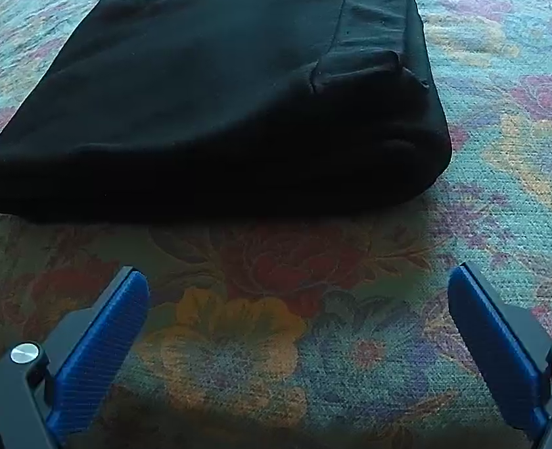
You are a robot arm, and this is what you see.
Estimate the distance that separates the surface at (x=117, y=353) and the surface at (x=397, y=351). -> 109 mm
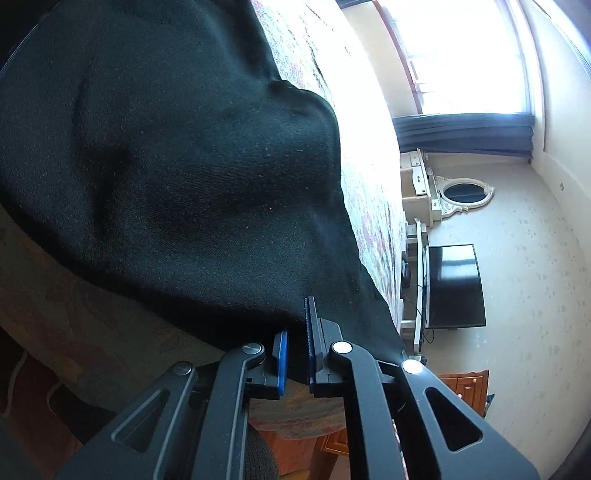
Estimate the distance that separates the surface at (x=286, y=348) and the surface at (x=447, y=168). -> 3853 mm
